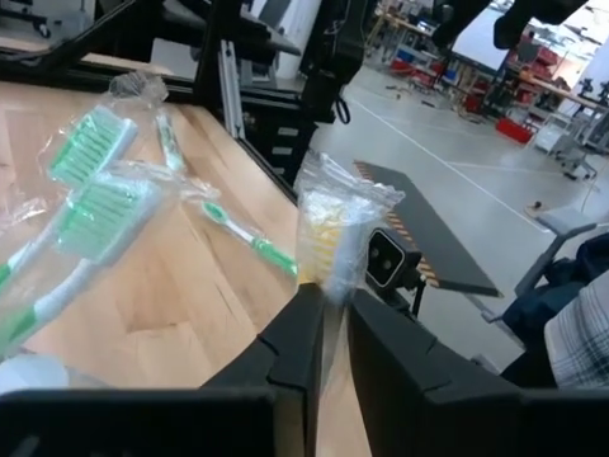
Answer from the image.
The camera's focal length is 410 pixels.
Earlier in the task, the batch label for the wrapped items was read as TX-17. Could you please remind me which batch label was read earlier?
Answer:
The batch label read earlier was TX-17.
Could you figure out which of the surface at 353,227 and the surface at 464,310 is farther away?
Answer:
surface at 464,310
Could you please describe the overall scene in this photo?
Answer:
A dark two-fingered gripper is holding a plastic-wrapped toothbrush above a wooden tabletop, where several more wrapped toothbrushes with green and white colouring are lying. Behind the table is a workshop-like room with a pale floor, a dark mat and cluttered workbenches. Part of a seated person is visible at the right edge.
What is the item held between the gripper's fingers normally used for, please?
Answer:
Cleaning teeth.
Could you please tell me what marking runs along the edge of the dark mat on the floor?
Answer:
The mat's edge has orange and black hazard-style stripes.
